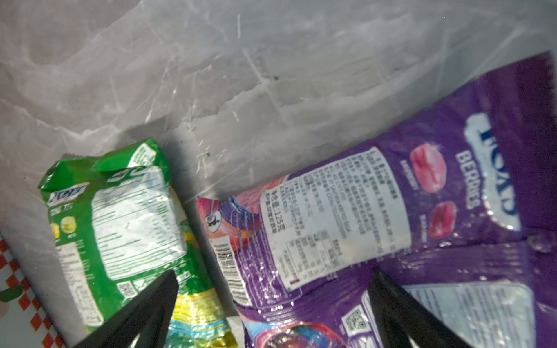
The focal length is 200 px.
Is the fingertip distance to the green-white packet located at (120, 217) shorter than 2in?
No.
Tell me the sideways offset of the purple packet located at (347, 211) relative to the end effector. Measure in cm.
right by 3.3
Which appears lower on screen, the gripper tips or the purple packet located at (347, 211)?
The gripper tips.
